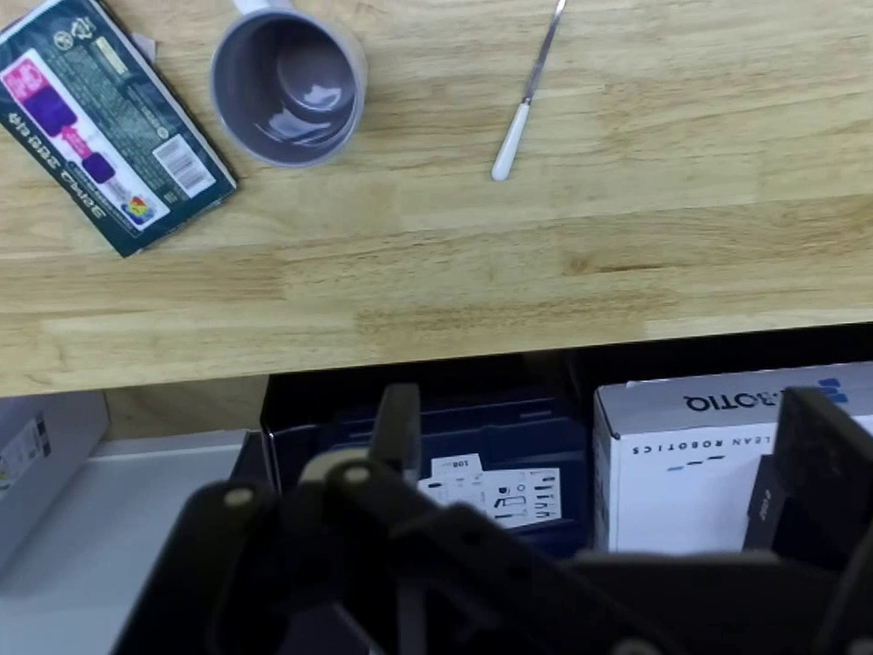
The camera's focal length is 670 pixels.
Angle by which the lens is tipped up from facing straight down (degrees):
27°
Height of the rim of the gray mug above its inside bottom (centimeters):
12.1 cm
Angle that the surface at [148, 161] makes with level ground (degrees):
7°
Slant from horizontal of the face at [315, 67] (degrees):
2°
